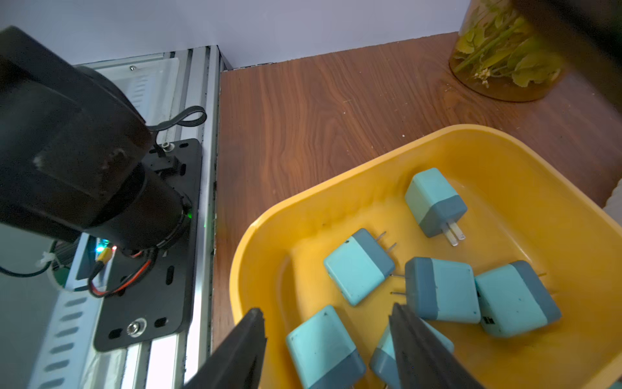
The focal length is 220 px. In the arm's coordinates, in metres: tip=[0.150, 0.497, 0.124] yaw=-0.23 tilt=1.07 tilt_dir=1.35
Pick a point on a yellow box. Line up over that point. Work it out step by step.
Yellow box: at (337, 188)
Going straight down, the gripper lands at: (323, 334)
Error right in the image: about 0.012 m
Error up in the image: about 0.092 m
Image right, in the arm's axes = (cos(yaw), sin(yaw)) = (cos(-0.23), sin(-0.23)) = (0.974, -0.228)
Image up, in the arm's axes = (-sin(yaw), cos(yaw)) = (0.228, 0.974)
Move = error right * image right + error up * image up = 0.012 * (0.974, -0.228) + 0.092 * (0.228, 0.974) = (0.033, 0.087) m
New position = tip + move = (0.150, 0.497) + (0.033, 0.087) = (0.183, 0.584) m
Distance to move = sqrt(0.033^2 + 0.087^2) = 0.093 m
Already lined up (within 0.02 m)? 0.093 >= 0.02, so no
